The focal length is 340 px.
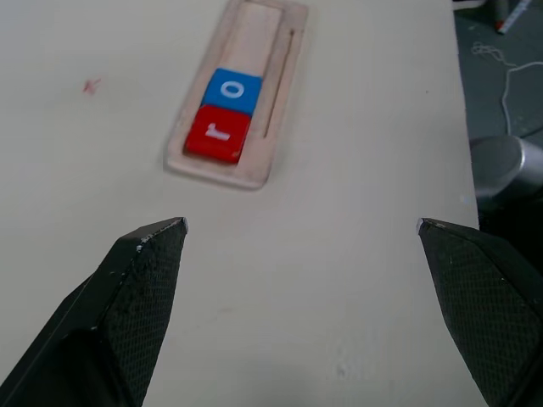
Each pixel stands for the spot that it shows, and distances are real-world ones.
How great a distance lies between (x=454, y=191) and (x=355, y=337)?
0.115m

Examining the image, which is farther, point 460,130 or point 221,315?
point 460,130

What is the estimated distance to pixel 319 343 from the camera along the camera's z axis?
6.30 inches

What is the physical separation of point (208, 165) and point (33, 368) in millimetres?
144

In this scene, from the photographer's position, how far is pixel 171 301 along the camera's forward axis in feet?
0.289

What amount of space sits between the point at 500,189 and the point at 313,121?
0.274 m

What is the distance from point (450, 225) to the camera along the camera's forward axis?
9.0 cm

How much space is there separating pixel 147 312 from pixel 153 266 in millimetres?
10

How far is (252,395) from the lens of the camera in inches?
5.65

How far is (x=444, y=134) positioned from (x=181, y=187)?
0.179 m

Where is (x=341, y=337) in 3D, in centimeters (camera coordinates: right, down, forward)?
(3.4, 6.5, 16.3)

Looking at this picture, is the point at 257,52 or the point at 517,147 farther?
the point at 517,147

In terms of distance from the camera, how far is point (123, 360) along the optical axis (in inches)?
2.44

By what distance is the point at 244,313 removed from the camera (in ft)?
0.526

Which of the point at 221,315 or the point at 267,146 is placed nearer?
the point at 221,315

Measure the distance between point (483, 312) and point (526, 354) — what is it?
0.040 ft

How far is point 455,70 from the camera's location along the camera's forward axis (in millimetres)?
262

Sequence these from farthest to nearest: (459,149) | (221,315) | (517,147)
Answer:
(517,147)
(459,149)
(221,315)

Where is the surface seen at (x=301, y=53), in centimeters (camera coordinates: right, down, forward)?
(2.2, -11.0, 24.3)

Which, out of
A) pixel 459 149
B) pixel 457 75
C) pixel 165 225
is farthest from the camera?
pixel 457 75

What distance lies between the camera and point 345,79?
0.239 m

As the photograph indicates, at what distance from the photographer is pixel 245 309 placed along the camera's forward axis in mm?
161

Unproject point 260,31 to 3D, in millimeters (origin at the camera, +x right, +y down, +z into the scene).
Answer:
(-8, -125, 241)
